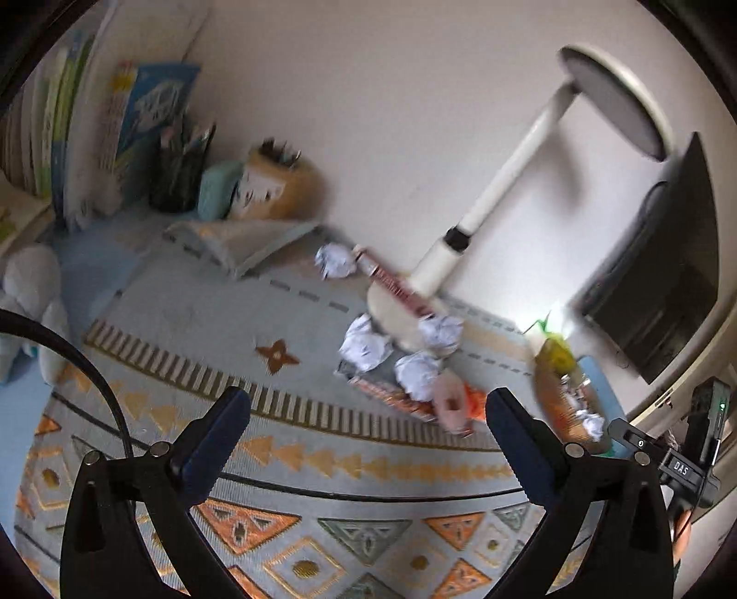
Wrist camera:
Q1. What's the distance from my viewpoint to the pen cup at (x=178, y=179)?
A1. 11.6 inches.

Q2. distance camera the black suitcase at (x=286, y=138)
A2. I can't answer that: there isn't a black suitcase in the photo.

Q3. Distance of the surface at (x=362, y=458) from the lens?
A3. I'd estimate 8.9 inches.

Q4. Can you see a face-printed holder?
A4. Yes.

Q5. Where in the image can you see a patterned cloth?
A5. (x=285, y=460)

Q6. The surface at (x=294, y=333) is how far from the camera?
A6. The surface at (x=294, y=333) sits about 11.5 inches away.

